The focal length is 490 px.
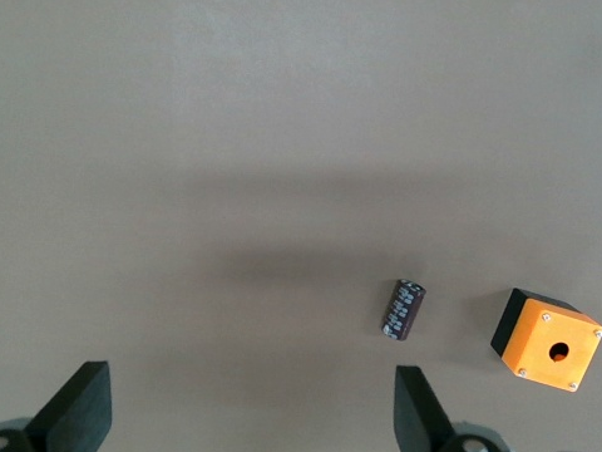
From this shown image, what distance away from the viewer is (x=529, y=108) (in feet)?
1.668

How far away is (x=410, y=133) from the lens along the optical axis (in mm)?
512

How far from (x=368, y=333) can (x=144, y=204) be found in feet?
0.954

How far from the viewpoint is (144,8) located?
472 mm

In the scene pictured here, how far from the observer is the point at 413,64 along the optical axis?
494 millimetres

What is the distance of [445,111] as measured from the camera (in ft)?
1.662

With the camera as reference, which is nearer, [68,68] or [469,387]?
[68,68]

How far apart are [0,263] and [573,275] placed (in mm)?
647

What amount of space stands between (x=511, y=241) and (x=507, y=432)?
0.243 metres

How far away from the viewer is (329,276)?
1.803 ft

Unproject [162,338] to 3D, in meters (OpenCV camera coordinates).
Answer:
(-0.160, 0.129, 0.563)

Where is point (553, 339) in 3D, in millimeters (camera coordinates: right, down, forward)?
(260, 116, 508)

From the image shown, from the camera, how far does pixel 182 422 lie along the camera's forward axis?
592 millimetres

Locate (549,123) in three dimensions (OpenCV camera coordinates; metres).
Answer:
(0.264, -0.109, 0.513)

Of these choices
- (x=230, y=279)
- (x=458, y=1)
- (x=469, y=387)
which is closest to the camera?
(x=458, y=1)

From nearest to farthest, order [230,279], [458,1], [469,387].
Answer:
[458,1] → [230,279] → [469,387]

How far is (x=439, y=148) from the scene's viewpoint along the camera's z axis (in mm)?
517

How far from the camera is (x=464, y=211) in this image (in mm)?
535

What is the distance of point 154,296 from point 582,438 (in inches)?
21.44

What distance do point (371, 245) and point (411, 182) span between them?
81mm

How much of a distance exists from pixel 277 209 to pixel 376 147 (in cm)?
12.5

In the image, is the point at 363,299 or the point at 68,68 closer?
the point at 68,68

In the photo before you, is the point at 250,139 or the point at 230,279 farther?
the point at 230,279
